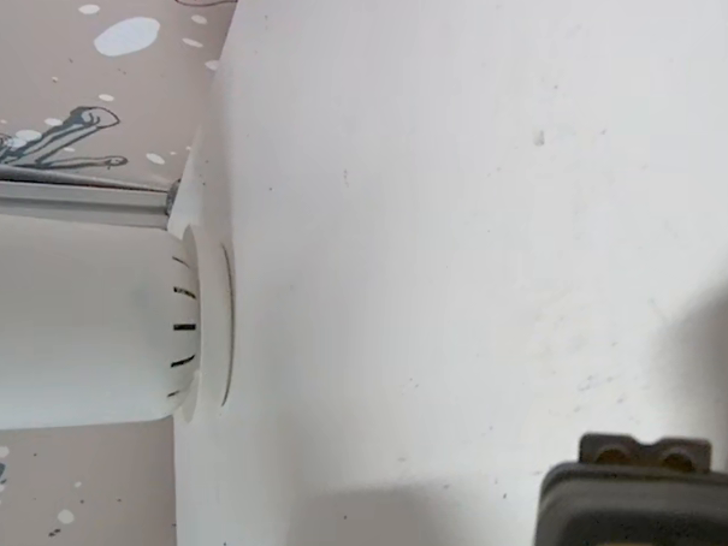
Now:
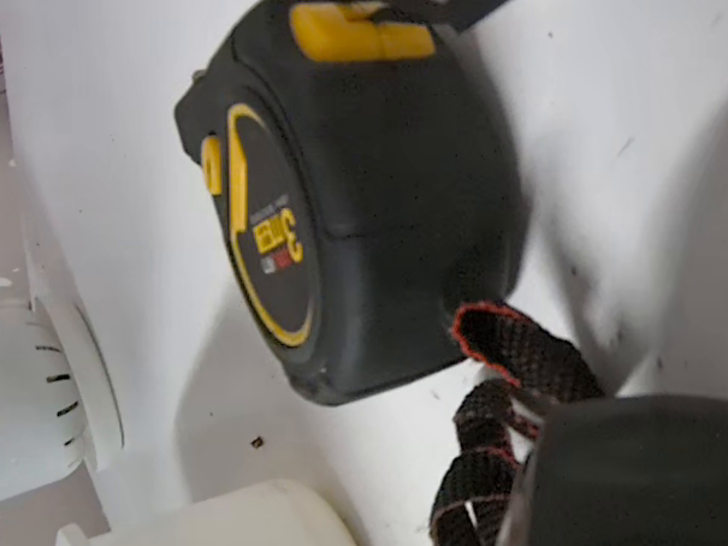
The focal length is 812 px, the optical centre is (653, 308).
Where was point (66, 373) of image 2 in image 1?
[194, 323]
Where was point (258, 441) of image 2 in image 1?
out of view
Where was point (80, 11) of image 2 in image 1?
[363, 34]
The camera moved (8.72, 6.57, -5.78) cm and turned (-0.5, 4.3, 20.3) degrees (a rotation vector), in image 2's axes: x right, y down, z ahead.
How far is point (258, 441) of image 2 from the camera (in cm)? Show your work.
Same point in image 1: out of view, so can't triangulate
Estimated depth ≈ 29.9 cm
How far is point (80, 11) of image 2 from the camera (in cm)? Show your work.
Same point in image 1: (363, 34)
Lens distortion: small, but non-square pixels can throw off triangulation
Estimated depth ≈ 32.8 cm
